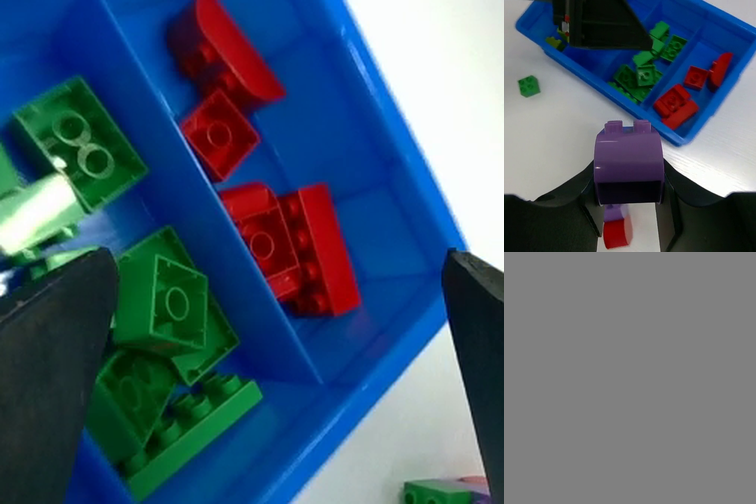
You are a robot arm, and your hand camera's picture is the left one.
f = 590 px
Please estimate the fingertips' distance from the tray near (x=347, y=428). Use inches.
about 3.7 inches
